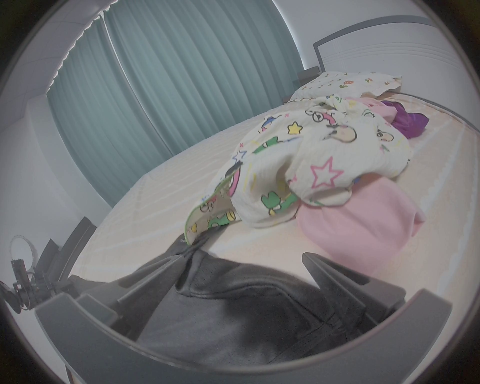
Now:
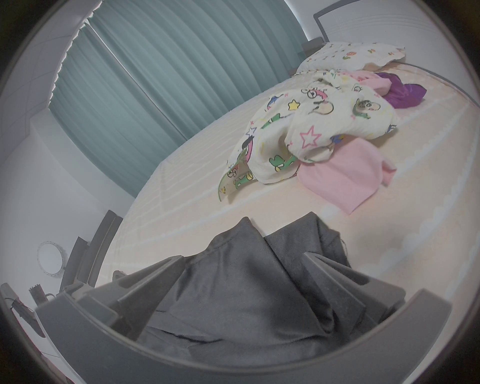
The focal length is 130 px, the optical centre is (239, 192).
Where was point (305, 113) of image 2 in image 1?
[318, 139]
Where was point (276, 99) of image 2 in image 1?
[273, 120]
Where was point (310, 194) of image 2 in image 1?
[314, 248]
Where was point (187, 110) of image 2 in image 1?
[178, 125]
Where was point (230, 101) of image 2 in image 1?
[222, 121]
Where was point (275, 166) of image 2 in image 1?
[269, 209]
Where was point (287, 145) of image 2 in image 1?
[288, 180]
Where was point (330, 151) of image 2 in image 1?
[349, 193]
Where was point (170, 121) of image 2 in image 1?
[159, 134]
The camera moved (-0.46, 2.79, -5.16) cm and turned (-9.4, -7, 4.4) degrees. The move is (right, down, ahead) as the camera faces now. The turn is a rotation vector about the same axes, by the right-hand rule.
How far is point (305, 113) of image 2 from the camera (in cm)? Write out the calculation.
Same point in image 1: (318, 139)
Lens distortion: too large to triangulate
Estimated depth ≈ 12.7 cm
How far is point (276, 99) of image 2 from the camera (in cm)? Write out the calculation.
Same point in image 1: (273, 120)
Lens distortion: too large to triangulate
Estimated depth ≈ 20.9 cm
